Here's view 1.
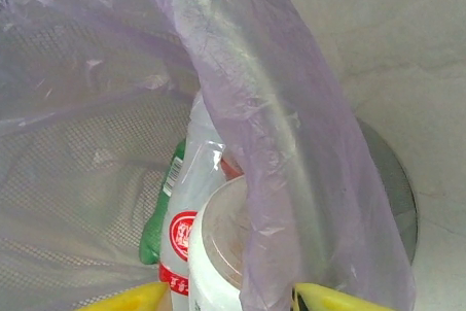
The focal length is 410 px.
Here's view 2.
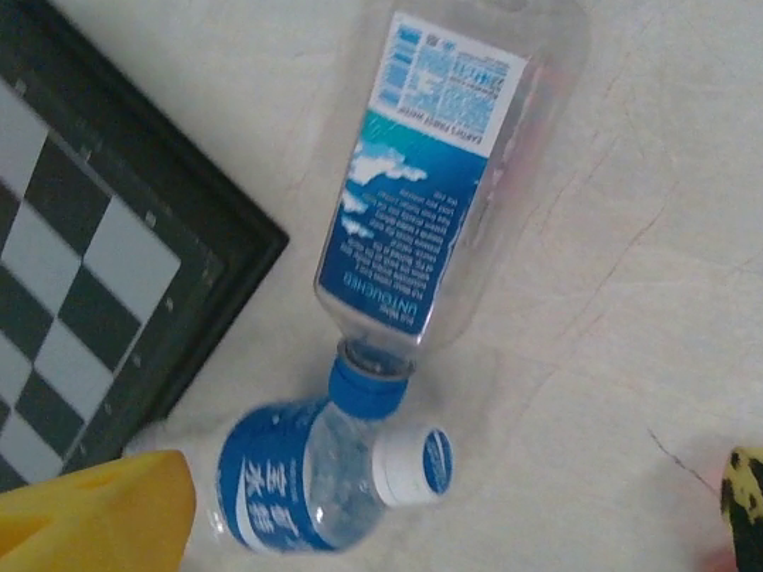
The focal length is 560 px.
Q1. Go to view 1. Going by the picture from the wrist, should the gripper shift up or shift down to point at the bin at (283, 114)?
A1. Up in the wrist-cam view.

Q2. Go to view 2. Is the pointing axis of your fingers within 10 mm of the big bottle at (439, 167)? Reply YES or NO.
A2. NO.

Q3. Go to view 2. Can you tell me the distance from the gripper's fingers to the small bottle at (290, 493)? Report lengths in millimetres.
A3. 140 mm.

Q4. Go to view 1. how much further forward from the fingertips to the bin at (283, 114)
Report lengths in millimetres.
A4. About 24 mm, forward only.

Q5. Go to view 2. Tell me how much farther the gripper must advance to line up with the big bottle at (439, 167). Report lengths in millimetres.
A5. Around 89 mm forward.

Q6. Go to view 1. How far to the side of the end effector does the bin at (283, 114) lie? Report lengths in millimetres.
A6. It's 13 mm to the right.

